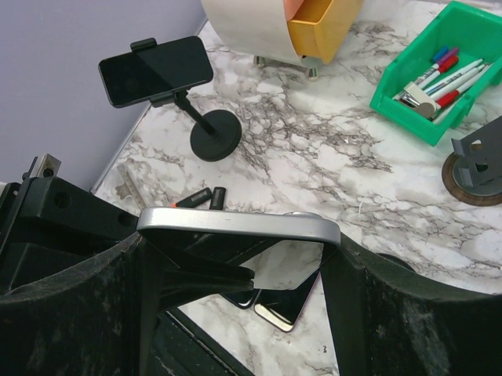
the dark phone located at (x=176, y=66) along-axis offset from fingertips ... 32.6 cm.
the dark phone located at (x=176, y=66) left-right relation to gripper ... Left.
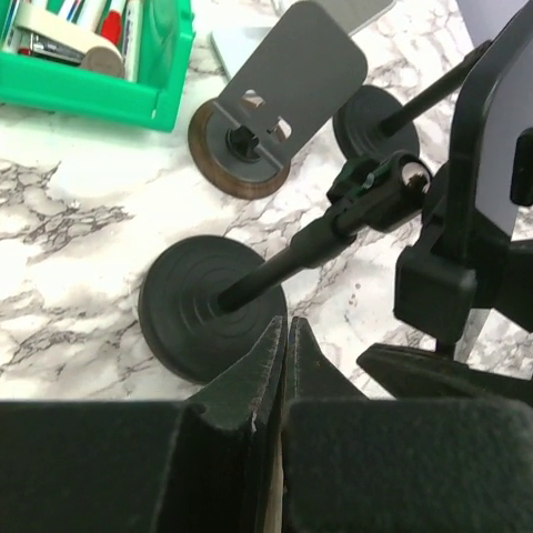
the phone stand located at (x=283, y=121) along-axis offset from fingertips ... 20.4 cm.
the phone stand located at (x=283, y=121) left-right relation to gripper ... Left.
